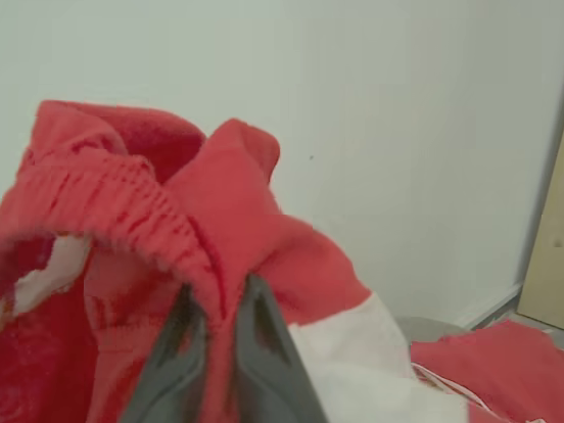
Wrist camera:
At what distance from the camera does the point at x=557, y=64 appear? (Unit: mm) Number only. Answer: 1209
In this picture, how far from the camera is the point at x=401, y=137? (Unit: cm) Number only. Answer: 79.8
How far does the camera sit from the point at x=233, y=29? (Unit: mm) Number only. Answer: 523
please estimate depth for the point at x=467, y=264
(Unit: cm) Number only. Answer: 108.2
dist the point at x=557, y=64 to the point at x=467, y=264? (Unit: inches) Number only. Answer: 19.7
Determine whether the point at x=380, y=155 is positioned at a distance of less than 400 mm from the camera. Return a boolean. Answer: False
